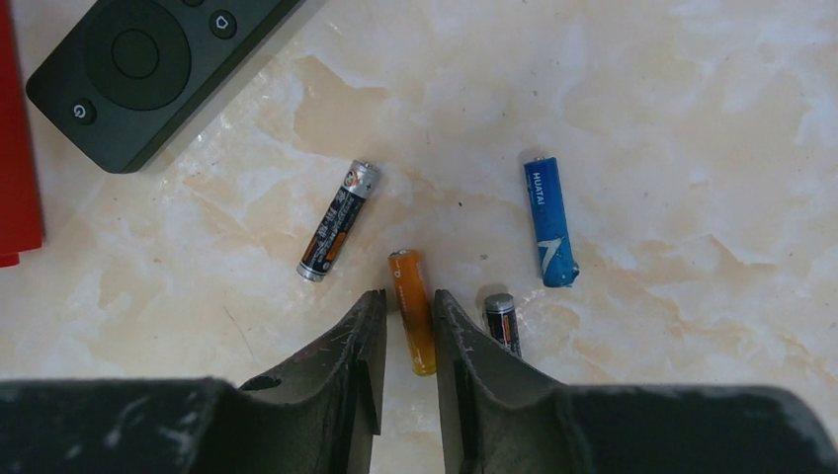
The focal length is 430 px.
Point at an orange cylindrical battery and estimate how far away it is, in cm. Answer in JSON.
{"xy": [405, 259], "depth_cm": 14.1}
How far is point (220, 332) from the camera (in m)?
0.15
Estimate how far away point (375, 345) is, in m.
0.12
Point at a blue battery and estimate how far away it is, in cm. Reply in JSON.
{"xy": [559, 269], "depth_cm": 14.0}
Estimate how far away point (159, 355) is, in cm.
15.6
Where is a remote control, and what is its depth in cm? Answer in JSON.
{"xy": [149, 53], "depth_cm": 12.7}
